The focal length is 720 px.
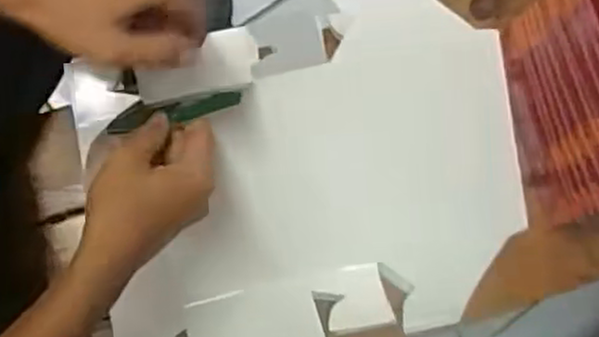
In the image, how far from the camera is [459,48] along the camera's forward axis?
1.787 feet

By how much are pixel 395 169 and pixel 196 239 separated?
6.93 inches

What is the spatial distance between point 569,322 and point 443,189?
1.992ft

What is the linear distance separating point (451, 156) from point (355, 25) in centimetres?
13.7

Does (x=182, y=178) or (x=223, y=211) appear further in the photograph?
(x=223, y=211)

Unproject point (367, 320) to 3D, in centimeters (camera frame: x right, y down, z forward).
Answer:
(5.5, 12.4, 58.9)

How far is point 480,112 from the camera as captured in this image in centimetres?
57.2

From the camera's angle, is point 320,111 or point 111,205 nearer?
point 111,205

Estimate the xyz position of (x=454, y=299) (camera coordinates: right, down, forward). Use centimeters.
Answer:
(12.9, 11.0, 61.3)

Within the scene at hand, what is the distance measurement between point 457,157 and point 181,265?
24.4 centimetres

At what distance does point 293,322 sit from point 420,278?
115 mm

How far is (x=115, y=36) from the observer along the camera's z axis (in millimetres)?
455

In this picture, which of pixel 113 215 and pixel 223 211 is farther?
pixel 223 211

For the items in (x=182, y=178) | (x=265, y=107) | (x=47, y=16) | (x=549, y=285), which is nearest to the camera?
(x=47, y=16)

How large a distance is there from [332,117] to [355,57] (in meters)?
0.055

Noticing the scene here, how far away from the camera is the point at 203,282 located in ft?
1.954

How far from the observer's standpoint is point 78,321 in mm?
443

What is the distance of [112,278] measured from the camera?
18.15 inches

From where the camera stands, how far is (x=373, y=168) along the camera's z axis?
1.973 ft

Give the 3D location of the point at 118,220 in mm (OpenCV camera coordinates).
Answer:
(-120, 34, 467)

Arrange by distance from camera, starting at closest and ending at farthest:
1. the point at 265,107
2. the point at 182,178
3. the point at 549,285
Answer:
the point at 182,178 < the point at 265,107 < the point at 549,285

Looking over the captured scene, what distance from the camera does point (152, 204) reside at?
48.1 centimetres

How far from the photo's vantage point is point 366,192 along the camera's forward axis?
607 millimetres
